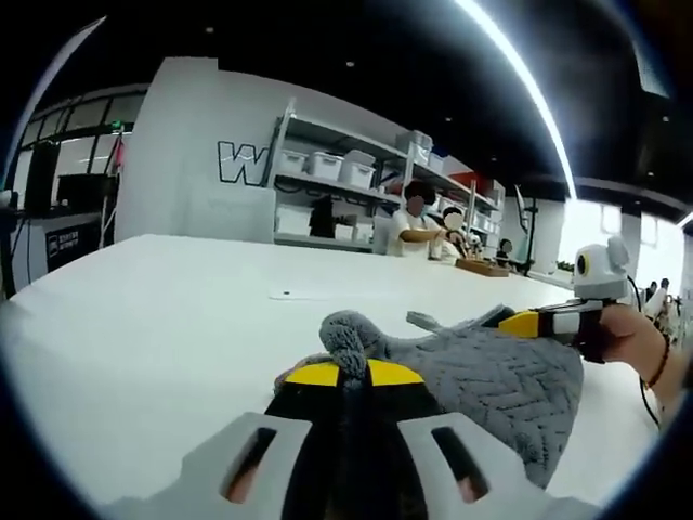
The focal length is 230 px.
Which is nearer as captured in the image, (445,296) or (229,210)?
(445,296)

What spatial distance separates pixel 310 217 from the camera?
2.369m

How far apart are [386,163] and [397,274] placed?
2581 mm

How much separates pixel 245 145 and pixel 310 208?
3.468 feet

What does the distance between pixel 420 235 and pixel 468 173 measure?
10.686 feet

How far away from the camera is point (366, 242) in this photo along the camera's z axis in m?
2.533

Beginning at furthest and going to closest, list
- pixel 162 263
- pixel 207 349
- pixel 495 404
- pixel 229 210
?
pixel 229 210 > pixel 162 263 > pixel 207 349 > pixel 495 404

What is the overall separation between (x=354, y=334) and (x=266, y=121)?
9.103ft

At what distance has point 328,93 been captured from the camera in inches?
95.14

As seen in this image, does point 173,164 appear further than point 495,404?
Yes

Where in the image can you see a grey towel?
[493, 368]

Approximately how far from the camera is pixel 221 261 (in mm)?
486

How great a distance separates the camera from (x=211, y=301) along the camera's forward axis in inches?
10.55

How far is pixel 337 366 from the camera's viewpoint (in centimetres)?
10.2

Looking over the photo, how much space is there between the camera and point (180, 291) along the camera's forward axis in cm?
26.8

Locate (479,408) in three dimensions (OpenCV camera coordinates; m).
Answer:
(0.073, 0.085, 0.095)

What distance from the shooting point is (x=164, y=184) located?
5.459 ft

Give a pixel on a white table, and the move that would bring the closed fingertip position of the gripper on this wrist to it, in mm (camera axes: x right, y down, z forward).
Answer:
(162,314), offset (-215, 13, 70)

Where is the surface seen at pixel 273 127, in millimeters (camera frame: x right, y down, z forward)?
(-890, -1521, 2213)
